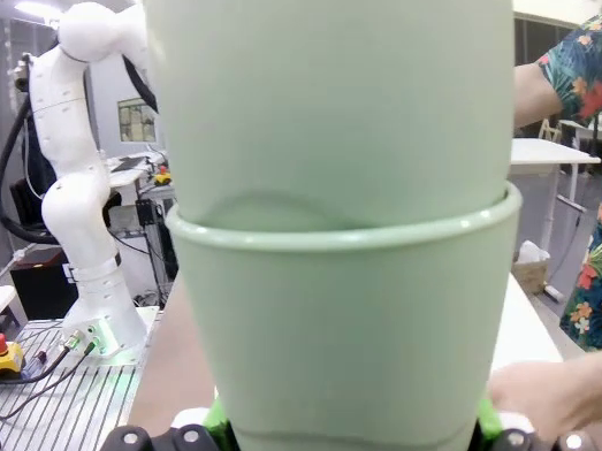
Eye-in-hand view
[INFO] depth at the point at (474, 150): 0.059 metres
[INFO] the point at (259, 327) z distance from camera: 0.066 metres
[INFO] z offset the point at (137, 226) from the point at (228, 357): 2.495 metres
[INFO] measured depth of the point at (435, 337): 0.064 metres
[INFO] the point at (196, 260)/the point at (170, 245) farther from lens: the point at (170, 245)
